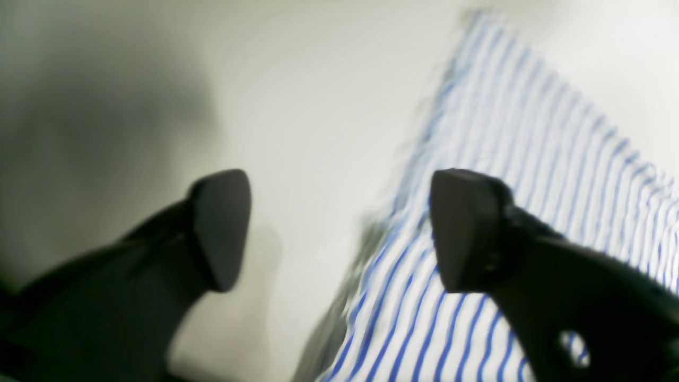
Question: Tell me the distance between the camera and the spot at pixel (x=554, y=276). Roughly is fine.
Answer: About 0.06 metres.

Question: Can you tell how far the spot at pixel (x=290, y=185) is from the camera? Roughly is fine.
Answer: About 0.23 metres.

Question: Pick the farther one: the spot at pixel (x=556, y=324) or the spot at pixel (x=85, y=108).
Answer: The spot at pixel (x=85, y=108).

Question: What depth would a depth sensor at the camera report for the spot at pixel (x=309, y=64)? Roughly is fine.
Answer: About 0.25 metres.

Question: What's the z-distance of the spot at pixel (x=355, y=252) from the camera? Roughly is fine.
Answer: About 0.23 metres.

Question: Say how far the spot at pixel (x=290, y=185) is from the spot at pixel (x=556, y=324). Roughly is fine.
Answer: About 0.19 metres.

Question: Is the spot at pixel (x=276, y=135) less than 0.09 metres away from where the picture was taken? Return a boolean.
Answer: False

